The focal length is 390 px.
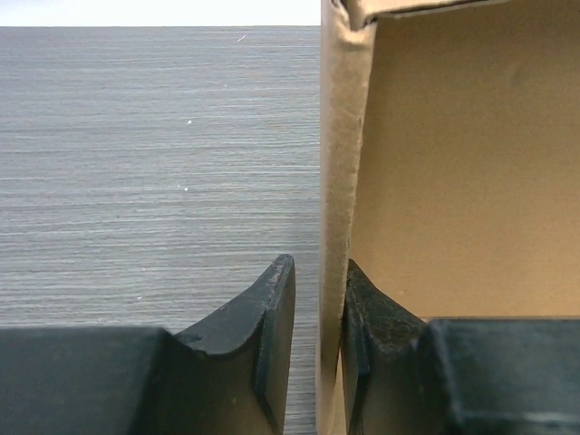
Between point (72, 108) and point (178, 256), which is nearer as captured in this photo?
point (178, 256)

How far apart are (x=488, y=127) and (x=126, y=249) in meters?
0.213

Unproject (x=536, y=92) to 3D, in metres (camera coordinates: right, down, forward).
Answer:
(0.079, -0.040, 0.118)

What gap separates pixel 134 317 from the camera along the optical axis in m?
0.221

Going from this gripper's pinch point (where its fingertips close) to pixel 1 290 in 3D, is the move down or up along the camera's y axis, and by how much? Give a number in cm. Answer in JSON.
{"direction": "down", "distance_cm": 2.3}

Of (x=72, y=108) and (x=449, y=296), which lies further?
(x=72, y=108)

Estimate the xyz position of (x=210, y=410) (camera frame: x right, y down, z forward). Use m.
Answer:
(-0.010, 0.025, 0.051)

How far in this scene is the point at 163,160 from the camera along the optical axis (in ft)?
0.968

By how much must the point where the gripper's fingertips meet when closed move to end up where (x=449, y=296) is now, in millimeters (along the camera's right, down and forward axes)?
(66, 19, 30)

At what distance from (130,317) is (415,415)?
0.208 meters

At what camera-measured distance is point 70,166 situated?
0.297 meters

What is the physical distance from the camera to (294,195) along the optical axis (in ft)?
0.880

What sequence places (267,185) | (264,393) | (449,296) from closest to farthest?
(264,393)
(449,296)
(267,185)

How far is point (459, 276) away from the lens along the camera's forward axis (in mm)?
170

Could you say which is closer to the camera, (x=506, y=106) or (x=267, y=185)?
(x=506, y=106)

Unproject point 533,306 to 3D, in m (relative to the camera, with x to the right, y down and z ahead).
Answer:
(0.118, 0.043, 0.179)

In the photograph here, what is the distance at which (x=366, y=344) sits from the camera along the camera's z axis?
67 mm

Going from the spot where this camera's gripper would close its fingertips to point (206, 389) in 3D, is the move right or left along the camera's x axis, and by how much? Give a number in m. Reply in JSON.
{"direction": "left", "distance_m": 0.020}

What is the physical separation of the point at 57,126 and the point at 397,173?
0.975 ft

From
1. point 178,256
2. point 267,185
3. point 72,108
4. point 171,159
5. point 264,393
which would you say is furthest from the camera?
point 72,108

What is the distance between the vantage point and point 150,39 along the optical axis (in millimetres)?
405

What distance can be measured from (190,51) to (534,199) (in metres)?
0.346

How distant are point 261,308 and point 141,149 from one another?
0.804ft

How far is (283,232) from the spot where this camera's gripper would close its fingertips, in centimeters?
10.2

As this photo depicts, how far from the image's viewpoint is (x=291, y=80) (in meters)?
0.352

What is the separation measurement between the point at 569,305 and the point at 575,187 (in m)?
0.073

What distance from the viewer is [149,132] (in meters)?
0.316
